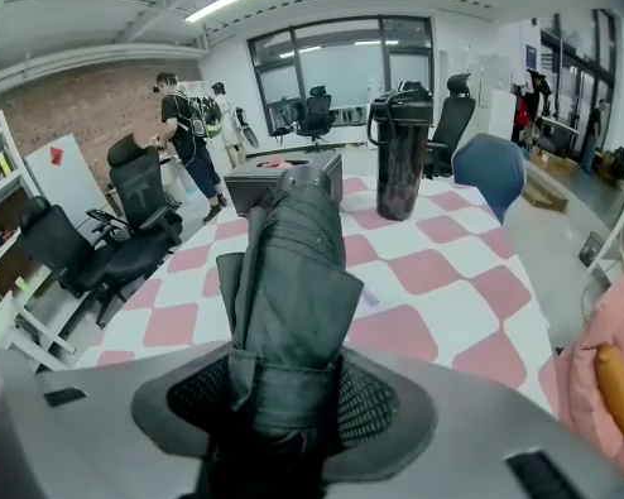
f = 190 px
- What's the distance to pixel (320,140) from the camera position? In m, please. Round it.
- It's about 3.77 m away.
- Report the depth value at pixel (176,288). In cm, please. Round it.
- Around 29 cm.
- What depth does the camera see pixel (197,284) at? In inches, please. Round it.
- It's about 11 in away.
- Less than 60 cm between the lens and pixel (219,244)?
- Yep.
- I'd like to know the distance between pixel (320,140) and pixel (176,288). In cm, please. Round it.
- Best guess: 424 cm.
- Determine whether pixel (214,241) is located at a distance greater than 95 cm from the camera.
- Nope.
